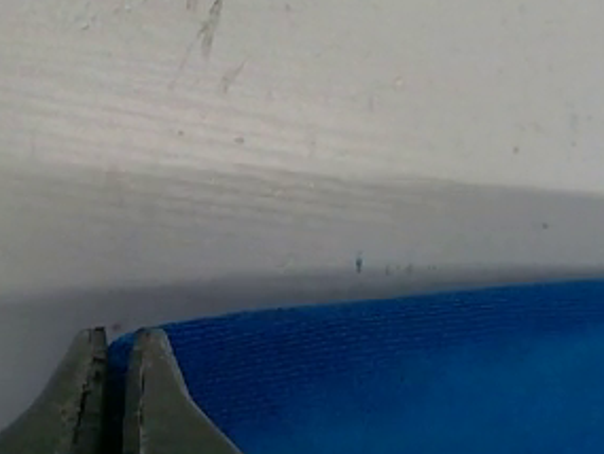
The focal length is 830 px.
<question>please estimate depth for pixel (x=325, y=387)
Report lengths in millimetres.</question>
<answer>About 254 millimetres.</answer>
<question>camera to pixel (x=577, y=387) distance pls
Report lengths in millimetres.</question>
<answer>About 292 millimetres.</answer>
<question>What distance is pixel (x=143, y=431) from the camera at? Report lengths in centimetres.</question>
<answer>About 9.5 centimetres.</answer>
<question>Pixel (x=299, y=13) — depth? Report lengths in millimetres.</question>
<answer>About 247 millimetres.</answer>
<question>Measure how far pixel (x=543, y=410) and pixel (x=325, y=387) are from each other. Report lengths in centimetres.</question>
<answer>About 8.0 centimetres.</answer>
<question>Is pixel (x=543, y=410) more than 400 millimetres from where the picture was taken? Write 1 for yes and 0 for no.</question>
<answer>0</answer>
